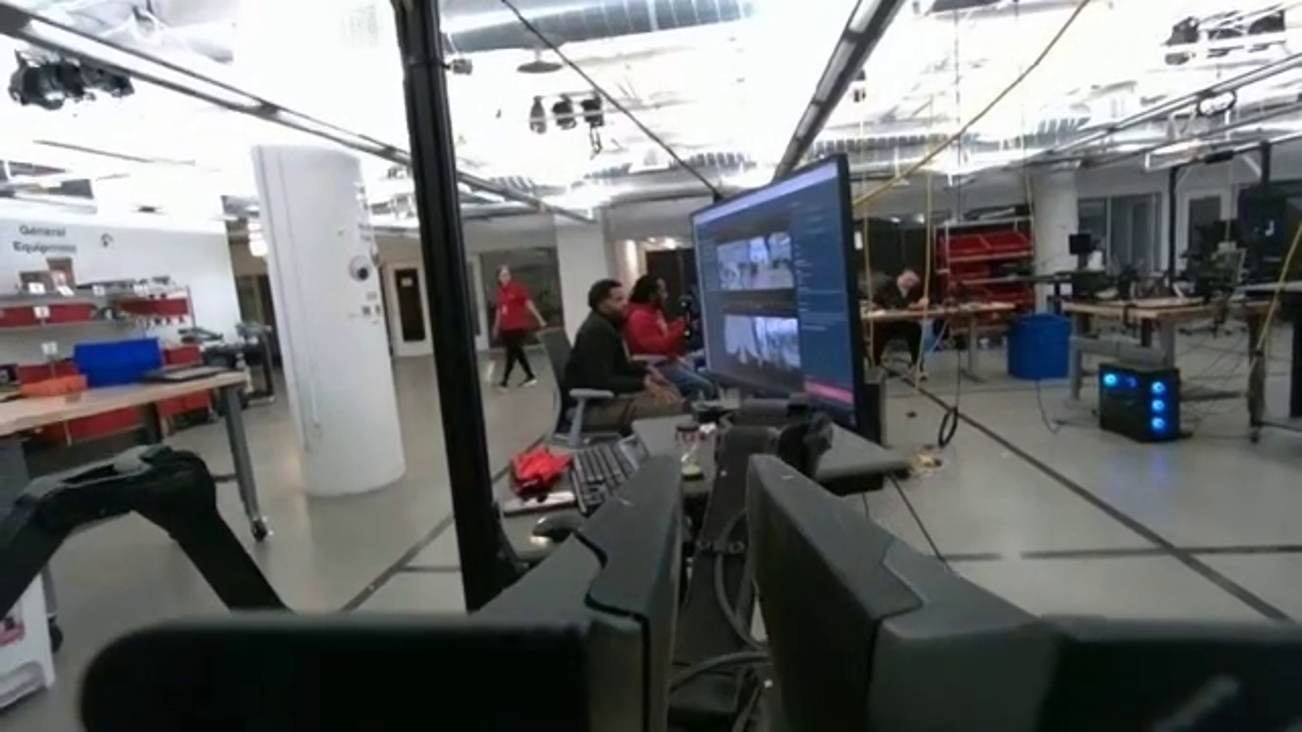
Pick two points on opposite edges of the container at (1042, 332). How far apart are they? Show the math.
Physical span ≈ 61.2 cm
Opposite edges: (1039, 314), (1039, 379)
Span in pixels = 379 - 314 = 65 px
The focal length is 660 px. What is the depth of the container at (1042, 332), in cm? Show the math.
Distance = focal length · physical span / span in pixels = 660 · 61.2 / 65 = 621.4 cm
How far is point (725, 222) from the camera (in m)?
1.44
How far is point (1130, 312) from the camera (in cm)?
495.0
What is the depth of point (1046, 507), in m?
3.59
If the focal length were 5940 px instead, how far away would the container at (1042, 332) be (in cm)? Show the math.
Distance = focal length · physical span / span in pixels = 5940 · 61.2 / 65 = 5592.7 cm
